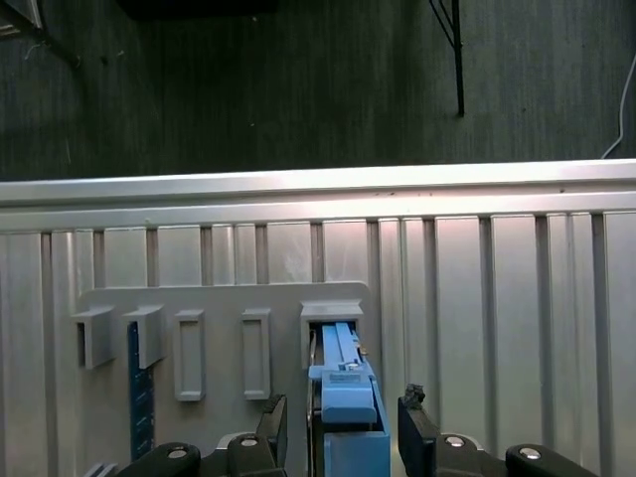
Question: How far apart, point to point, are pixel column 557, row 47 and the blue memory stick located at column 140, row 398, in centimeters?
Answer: 134.9

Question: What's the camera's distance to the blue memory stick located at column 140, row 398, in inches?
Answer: 10.1

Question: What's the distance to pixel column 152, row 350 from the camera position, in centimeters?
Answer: 26.1

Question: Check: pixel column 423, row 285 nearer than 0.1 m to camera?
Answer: No.

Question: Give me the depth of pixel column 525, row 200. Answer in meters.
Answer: 0.277

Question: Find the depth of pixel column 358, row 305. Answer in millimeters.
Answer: 272

